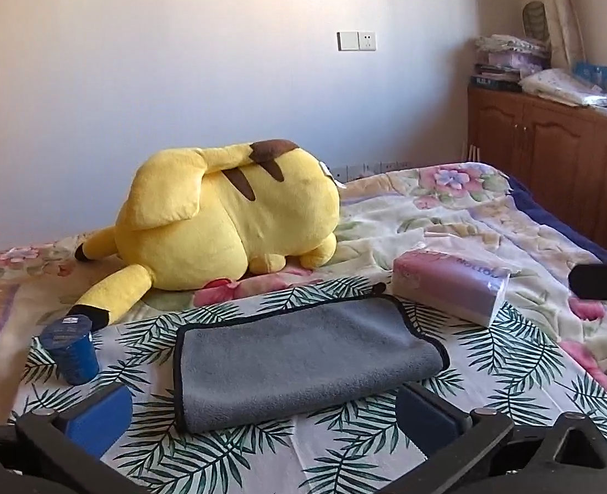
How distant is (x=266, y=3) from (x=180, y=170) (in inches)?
44.91

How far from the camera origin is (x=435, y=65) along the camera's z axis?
5.391ft

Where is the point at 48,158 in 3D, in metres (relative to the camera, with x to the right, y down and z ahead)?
(-0.969, -0.369, 1.339)

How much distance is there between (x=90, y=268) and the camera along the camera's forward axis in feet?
2.289

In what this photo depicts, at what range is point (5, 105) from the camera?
1196 mm

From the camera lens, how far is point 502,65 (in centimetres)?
150.1

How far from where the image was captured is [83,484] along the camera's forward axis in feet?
0.186

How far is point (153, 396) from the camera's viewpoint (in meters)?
0.392

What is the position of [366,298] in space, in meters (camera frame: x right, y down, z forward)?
(0.083, 0.067, 0.537)

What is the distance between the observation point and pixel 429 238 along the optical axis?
754mm

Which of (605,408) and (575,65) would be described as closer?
(605,408)

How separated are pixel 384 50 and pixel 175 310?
1.457 meters

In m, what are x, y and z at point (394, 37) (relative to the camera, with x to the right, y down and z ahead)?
(0.396, -0.890, 1.553)

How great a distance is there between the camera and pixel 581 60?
130.4cm

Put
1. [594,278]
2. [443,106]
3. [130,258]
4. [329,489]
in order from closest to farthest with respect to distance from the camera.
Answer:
[594,278]
[329,489]
[130,258]
[443,106]

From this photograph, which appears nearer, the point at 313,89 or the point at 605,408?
the point at 605,408

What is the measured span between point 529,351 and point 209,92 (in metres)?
1.385

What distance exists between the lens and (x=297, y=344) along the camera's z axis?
1.492ft

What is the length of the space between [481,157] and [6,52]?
2.047 metres

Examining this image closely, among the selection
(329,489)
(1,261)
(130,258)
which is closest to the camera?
(329,489)

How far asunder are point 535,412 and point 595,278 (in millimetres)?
271

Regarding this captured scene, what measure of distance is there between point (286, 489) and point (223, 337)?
0.217m

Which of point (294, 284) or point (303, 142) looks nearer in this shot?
point (294, 284)
